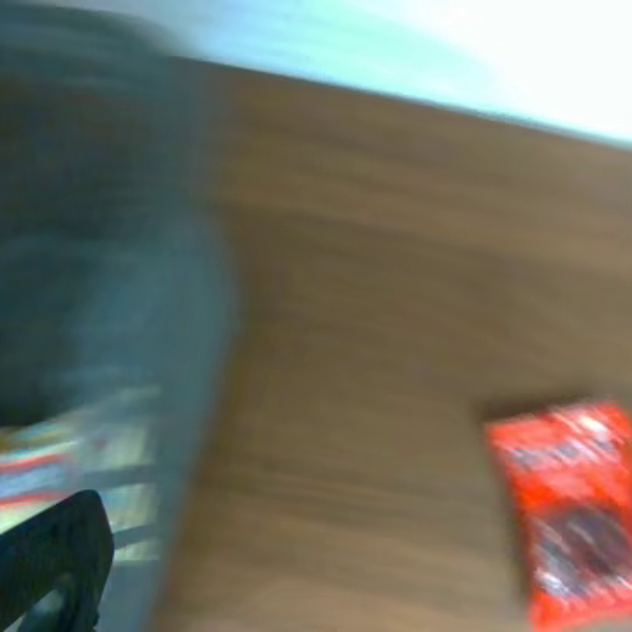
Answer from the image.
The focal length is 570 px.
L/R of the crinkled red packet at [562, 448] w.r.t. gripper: right
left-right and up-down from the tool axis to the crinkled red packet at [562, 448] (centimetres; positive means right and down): [14.6, 24.8]
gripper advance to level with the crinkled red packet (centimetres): 32.3
